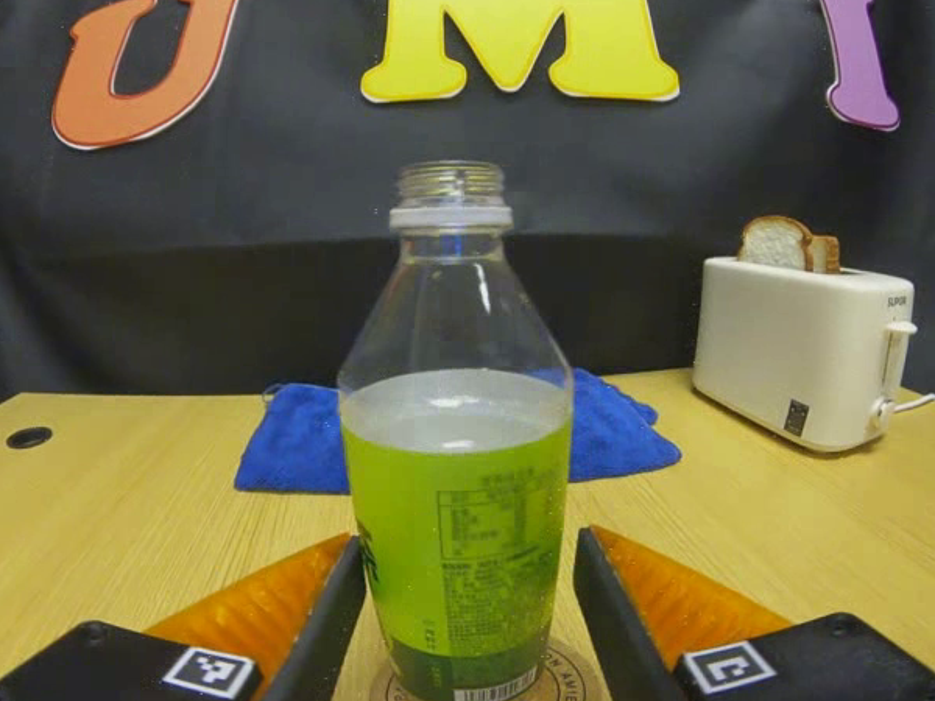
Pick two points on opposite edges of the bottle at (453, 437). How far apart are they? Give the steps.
Real span ≈ 5.0 cm
Edges: (343, 437), (569, 437)
Span in the image = 569 − 343 = 226 px
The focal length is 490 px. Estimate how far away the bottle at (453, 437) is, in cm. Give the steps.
Depth = focal length × real span ÷ span in the image = 490 × 5.0 ÷ 226 = 10.8 cm
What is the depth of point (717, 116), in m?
0.432
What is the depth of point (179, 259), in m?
0.431
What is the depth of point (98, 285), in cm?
43.3
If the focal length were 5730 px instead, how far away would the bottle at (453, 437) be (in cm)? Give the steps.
Depth = focal length × real span ÷ span in the image = 5730 × 5.0 ÷ 226 = 126.8 cm
